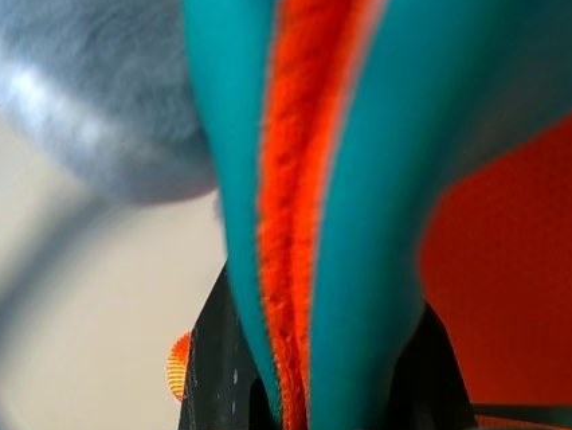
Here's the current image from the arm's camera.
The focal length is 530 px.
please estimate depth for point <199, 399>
0.078 m.
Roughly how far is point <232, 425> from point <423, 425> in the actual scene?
0.028 m.
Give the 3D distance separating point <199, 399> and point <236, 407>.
0.006 m.
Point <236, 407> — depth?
0.076 m.
